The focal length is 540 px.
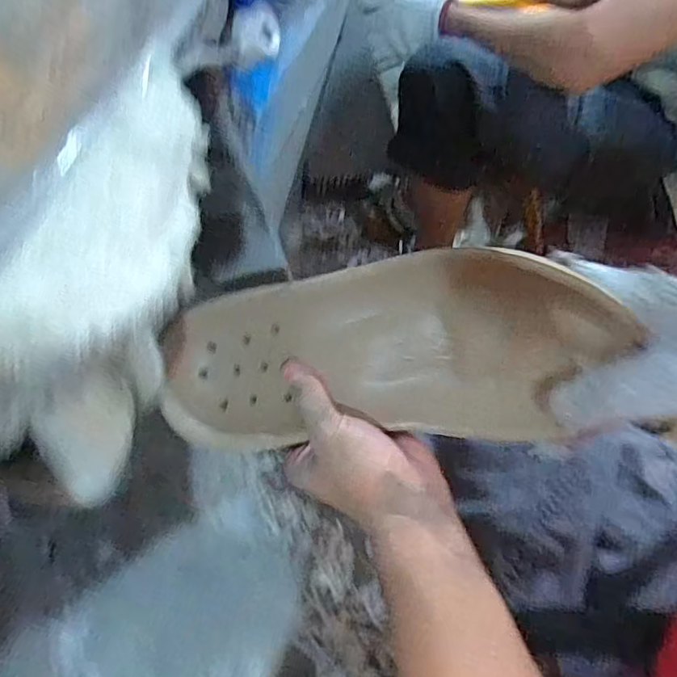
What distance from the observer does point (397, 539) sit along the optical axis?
0.296m

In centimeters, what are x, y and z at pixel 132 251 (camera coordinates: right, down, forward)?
(-7.3, -3.1, 19.3)

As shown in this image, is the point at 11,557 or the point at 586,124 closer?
the point at 11,557

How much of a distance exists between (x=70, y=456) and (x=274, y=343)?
0.146 m

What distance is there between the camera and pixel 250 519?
63.0 centimetres

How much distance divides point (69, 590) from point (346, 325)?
42.8 centimetres

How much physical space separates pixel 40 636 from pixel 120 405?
1.226ft

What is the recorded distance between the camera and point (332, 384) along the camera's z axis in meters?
0.362

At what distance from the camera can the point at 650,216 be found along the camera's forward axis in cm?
84.1

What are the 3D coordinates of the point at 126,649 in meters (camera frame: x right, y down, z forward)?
(-0.208, 0.304, 0.531)

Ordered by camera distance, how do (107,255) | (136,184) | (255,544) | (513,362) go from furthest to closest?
1. (255,544)
2. (513,362)
3. (136,184)
4. (107,255)

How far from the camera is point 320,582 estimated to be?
36.02 inches

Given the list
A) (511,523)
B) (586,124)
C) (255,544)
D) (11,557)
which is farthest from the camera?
(586,124)

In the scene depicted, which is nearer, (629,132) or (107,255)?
(107,255)

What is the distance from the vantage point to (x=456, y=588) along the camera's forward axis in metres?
0.287

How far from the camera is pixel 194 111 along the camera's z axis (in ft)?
0.822

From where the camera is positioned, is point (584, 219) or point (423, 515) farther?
point (584, 219)

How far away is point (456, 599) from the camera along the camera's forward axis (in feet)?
0.928

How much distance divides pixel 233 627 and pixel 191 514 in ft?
0.429

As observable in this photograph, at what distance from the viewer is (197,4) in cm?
29.4

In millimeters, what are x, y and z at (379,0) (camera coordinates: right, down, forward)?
(58, -479, 768)

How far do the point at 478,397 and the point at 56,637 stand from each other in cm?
46.7

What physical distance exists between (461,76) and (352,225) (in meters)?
0.720
